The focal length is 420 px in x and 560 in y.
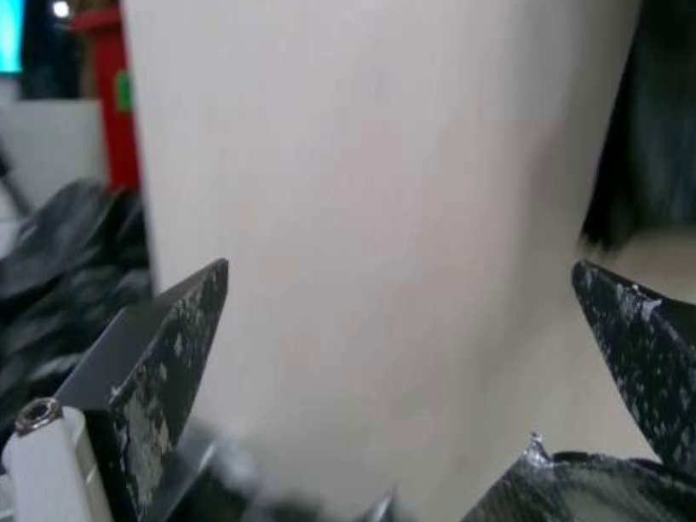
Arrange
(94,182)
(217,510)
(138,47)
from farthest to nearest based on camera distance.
(94,182) > (138,47) > (217,510)

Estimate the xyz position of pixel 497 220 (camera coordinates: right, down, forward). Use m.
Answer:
(0.151, -0.031, 0.416)

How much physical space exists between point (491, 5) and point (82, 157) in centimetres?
71.7

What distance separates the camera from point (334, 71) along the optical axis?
1.371 ft

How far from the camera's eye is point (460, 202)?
0.42 m

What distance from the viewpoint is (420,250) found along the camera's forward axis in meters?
0.44

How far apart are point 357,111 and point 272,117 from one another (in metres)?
0.09

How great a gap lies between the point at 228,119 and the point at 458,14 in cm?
24.7

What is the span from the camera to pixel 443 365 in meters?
0.46

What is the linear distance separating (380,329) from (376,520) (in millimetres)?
148

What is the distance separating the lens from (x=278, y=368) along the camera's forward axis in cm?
50.7

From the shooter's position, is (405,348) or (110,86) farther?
(110,86)

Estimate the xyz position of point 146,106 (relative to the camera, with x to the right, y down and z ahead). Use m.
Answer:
(-0.222, -0.128, 0.469)

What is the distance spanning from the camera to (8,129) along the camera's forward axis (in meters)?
0.78

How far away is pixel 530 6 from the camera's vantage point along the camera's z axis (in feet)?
1.21

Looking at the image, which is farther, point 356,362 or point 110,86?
point 110,86

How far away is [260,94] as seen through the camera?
1.440 feet

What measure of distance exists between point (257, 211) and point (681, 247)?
1.413 ft

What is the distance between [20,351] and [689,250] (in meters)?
0.70

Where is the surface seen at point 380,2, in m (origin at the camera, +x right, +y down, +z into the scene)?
(0.031, -0.184, 0.395)

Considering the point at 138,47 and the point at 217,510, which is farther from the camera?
the point at 138,47

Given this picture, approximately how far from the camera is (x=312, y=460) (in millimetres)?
527

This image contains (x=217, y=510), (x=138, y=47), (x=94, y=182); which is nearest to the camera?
(x=217, y=510)
